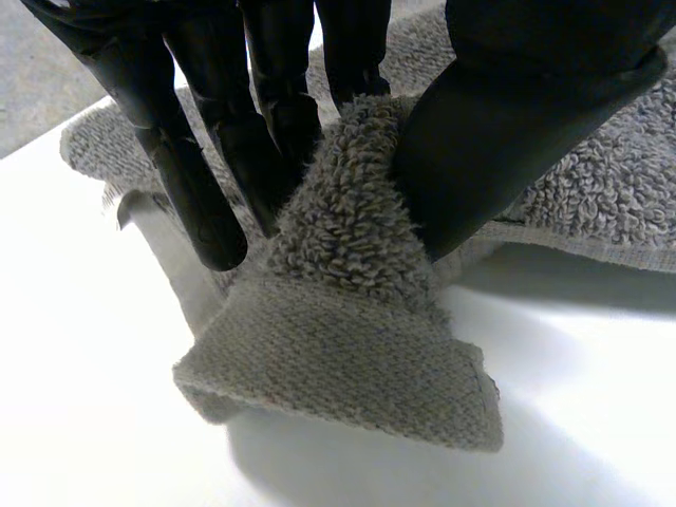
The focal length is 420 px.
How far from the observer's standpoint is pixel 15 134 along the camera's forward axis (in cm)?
60.4

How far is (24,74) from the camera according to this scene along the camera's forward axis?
23.25 inches

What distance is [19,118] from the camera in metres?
0.602

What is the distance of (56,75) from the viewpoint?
0.614 m

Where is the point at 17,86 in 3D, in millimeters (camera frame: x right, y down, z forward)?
(-461, -245, 590)

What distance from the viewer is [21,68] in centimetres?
58.6

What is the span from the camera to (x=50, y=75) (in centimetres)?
60.9

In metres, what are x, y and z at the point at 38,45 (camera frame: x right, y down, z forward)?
(-0.431, -0.303, 0.590)

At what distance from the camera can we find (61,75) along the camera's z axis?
2.025 ft

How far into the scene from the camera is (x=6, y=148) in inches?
23.74

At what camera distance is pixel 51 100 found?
0.618 meters

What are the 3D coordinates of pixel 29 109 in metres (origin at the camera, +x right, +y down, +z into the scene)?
(-0.457, -0.218, 0.605)
